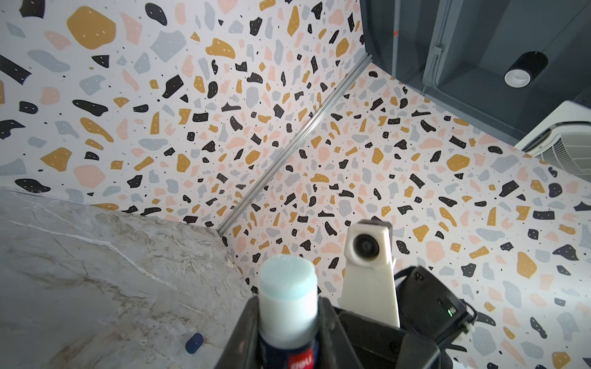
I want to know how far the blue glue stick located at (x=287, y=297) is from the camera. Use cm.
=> 7.8
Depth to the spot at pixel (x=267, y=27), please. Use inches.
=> 21.6
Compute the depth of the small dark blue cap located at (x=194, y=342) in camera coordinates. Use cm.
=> 42.3
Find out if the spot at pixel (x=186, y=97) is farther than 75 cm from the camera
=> no
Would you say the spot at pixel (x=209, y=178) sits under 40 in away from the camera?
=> yes
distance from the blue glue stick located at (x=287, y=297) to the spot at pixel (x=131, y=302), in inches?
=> 19.0
